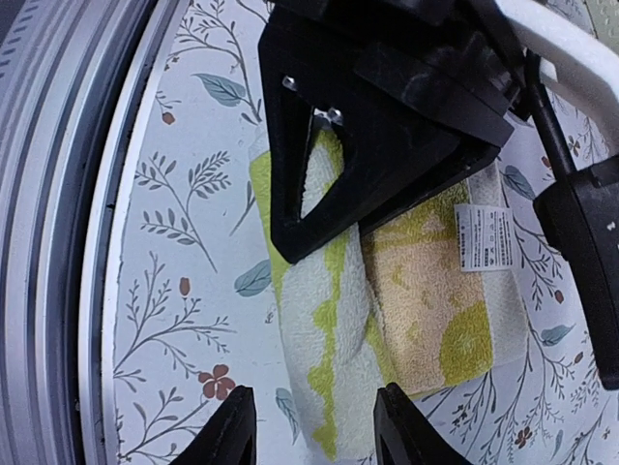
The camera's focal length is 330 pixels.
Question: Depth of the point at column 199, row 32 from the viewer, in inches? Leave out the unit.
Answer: 6.5

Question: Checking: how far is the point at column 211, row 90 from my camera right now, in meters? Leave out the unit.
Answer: 0.160

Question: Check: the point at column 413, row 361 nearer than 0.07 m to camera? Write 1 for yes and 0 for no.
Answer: 0

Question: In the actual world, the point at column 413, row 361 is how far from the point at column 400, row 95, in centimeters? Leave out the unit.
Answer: 11.5

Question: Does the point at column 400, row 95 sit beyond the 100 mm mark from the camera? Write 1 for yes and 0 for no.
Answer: 0

